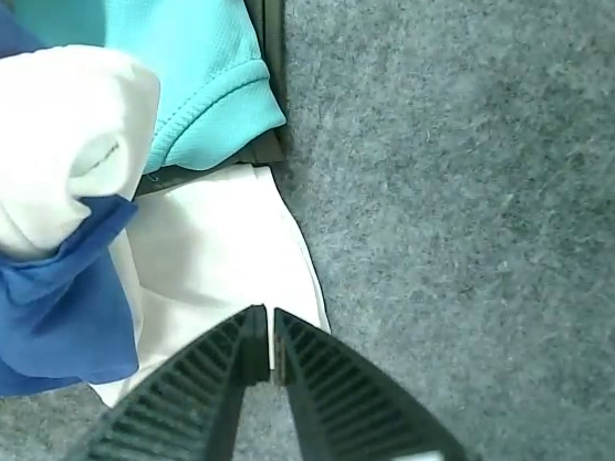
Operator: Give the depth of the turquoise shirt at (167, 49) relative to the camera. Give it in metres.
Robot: about 0.200 m
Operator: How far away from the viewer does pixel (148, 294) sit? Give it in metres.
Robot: about 0.233 m
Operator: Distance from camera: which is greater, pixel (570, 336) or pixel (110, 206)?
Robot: pixel (570, 336)
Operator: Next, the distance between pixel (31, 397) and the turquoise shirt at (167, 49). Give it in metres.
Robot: about 0.190 m
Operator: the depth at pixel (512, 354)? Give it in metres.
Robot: about 0.239 m
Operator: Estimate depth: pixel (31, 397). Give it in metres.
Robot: about 0.256 m
